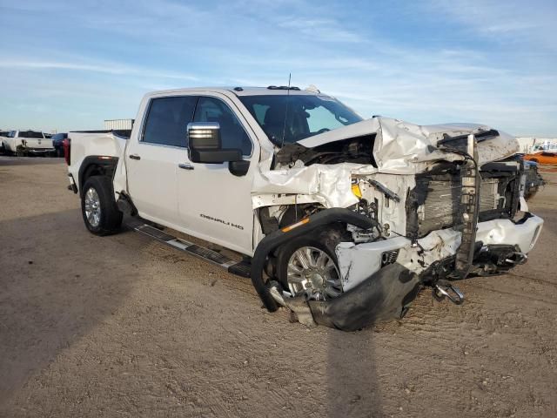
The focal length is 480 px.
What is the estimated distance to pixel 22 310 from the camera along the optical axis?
169 inches

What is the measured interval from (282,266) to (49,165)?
21.1 m

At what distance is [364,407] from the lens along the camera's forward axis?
2.85m

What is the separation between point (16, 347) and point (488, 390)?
3.35 meters

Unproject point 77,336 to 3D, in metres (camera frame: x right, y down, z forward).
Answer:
(-1.59, 1.01, 3.79)

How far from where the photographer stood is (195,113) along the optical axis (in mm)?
5219

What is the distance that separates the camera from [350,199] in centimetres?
359

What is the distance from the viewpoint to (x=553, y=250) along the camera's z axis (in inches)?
255

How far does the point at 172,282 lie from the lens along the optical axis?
509 cm

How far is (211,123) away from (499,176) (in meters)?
2.60

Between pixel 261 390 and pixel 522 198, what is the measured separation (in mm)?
3145

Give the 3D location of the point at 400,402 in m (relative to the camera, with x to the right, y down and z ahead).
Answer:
(0.74, 1.17, 2.89)

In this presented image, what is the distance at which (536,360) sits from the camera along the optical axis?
11.2 feet

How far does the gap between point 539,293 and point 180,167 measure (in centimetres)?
390

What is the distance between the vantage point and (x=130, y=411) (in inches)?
111

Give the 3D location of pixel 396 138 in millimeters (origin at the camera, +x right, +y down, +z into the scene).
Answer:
(847, -503, 3439)

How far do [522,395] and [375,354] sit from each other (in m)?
0.96

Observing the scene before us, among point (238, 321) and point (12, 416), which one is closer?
point (12, 416)

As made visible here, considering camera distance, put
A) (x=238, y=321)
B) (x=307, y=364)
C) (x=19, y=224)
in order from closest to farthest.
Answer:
(x=307, y=364) → (x=238, y=321) → (x=19, y=224)

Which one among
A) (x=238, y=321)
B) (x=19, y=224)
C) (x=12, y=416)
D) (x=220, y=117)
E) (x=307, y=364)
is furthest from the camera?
(x=19, y=224)

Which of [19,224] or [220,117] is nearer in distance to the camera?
[220,117]

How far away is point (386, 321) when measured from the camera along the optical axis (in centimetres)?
401

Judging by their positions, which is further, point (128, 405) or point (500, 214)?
point (500, 214)
